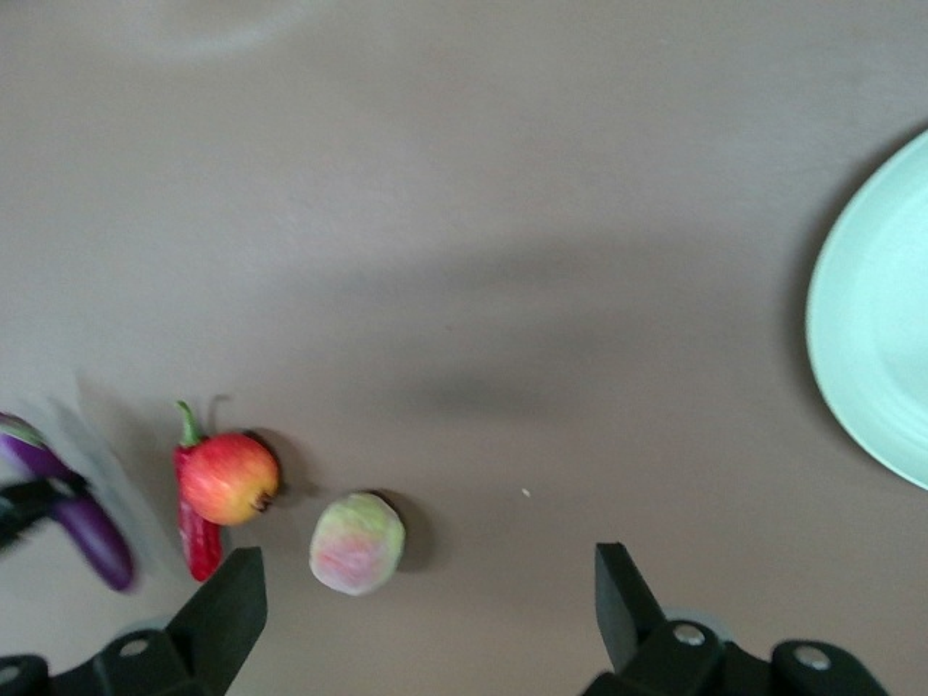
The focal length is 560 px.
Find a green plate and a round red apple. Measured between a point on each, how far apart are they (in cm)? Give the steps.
Green plate: pixel (867, 293), depth ≈ 31.4 cm
Round red apple: pixel (229, 477), depth ≈ 46.8 cm
Difference across the image ≈ 44.7 cm
Depth difference = 46.8 - 31.4 = 15.4 cm
Straight-line distance = sqrt(difference across the image^2 + depth difference^2) = sqrt(44.7^2 + 15.4^2) = 47.3 cm
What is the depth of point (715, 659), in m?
0.10
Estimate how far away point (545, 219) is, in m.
0.38
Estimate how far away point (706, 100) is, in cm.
33.0
